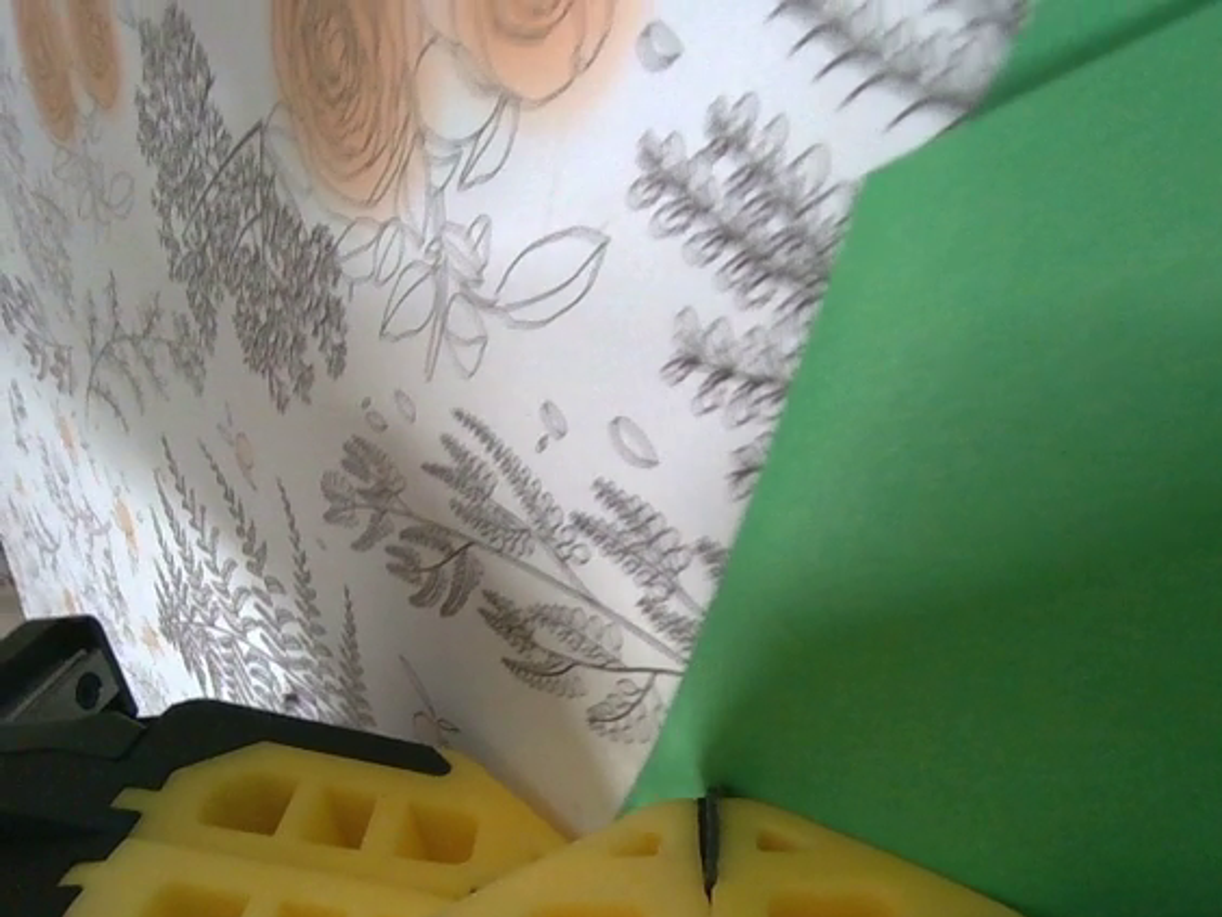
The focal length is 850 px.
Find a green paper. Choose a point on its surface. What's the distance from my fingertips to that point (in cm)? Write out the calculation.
Where the fingertips would meet: at (710, 842), depth ≈ 9.3 cm
Green paper: at (1047, 627), depth ≈ 5.9 cm
Forward = object depth - fingertip depth = 5.9 - 9.3 = -3.4 cm
Right of the fingertips ≈ 2.3 cm
Down from the fingertips ≈ -2.8 cm
Total distance = √(forward² + right² + down²) = √((-3.4)² + 2.3² + (-2.8)²) = 5.0 cm
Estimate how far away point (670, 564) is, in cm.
9.0
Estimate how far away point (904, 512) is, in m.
0.06
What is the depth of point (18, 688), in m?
0.13
